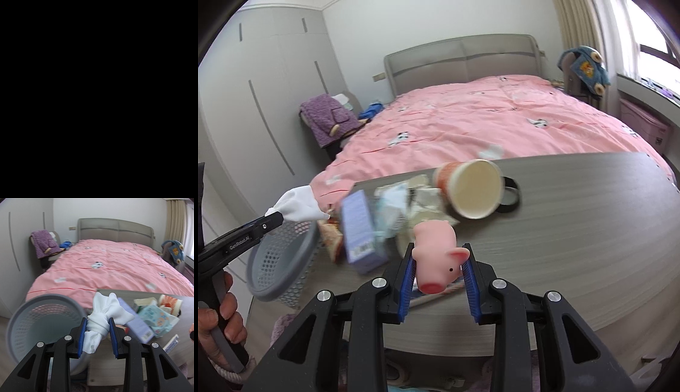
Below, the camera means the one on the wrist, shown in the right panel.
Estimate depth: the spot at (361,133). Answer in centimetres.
About 102.8 centimetres from the camera.
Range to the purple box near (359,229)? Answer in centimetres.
About 24.0 centimetres.
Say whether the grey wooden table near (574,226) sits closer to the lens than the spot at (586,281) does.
No.
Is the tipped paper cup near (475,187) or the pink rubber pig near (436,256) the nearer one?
The closer one is the pink rubber pig.
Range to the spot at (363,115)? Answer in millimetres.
Close to 1677 millimetres.
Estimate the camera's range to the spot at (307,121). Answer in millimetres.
Its depth is about 1134 millimetres.
